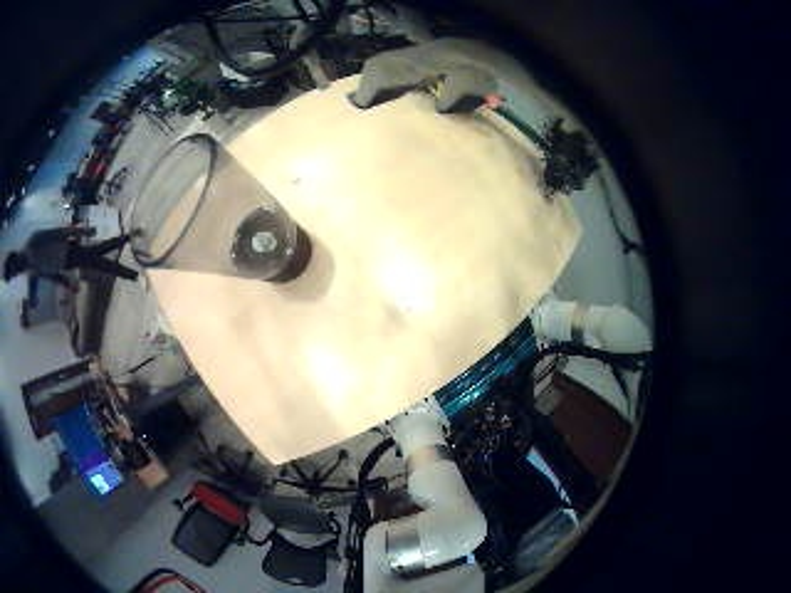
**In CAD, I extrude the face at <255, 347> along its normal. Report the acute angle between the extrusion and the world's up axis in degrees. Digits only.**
0

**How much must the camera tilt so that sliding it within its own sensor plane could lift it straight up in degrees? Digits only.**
78

